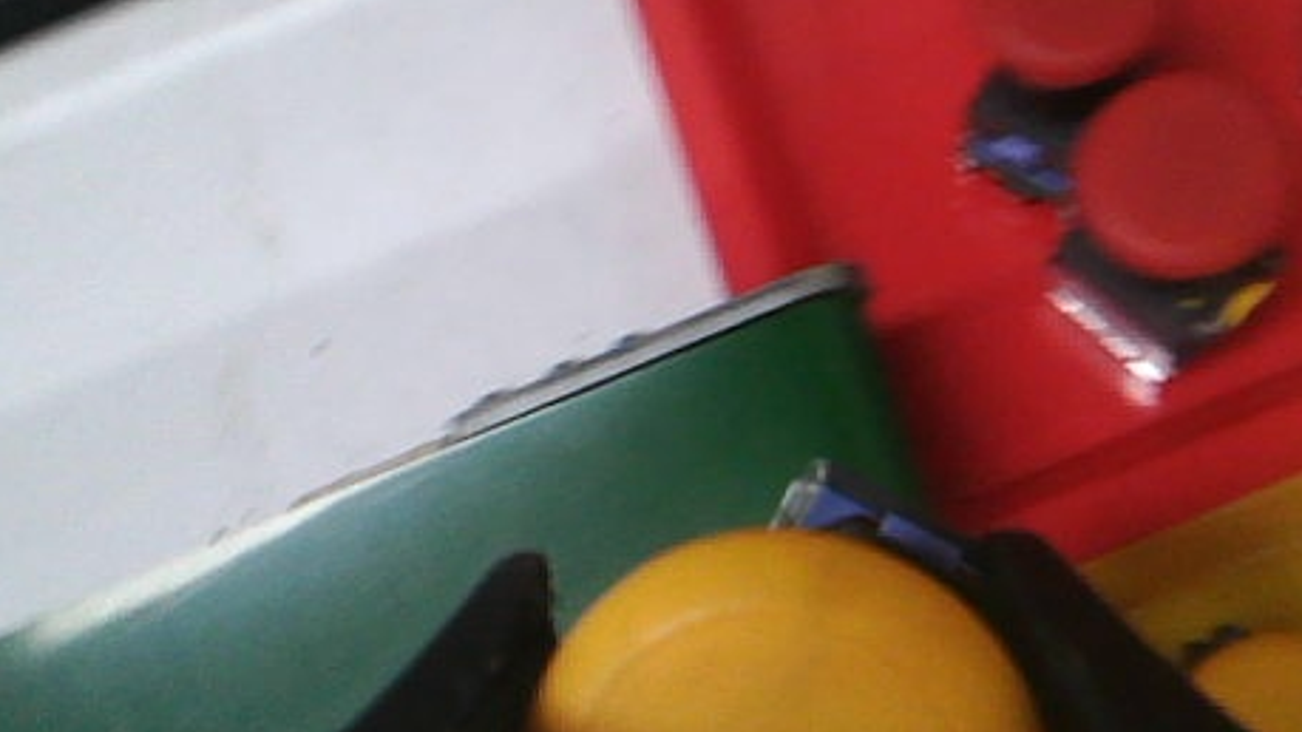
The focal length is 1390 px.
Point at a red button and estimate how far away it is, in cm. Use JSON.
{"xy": [1181, 163], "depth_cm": 24.9}
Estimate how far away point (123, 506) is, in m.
0.34
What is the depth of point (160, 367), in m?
0.35
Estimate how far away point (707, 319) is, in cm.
26.0
